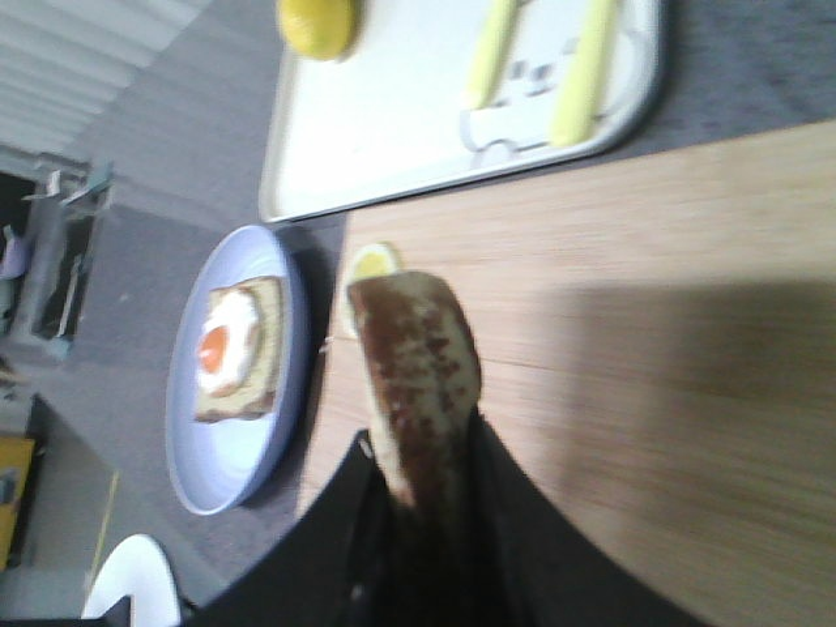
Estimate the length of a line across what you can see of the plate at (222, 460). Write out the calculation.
Actual size ≈ 21.2 cm
Edges: (221, 510), (254, 226)
Apparent size = √((254 − 221)² + (510 − 226)²) = 286 px
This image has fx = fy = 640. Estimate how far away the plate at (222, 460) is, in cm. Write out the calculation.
Distance from the camera = focal length × actual size / apparent size = 640 × 21.2 / 286 = 47.4 cm
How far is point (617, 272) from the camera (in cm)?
24.4
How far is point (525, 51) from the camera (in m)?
0.335
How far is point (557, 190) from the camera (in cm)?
27.7
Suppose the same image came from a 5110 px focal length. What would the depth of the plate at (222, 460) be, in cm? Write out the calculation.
Distance from the camera = focal length × actual size / apparent size = 5110 × 21.2 / 286 = 378.8 cm
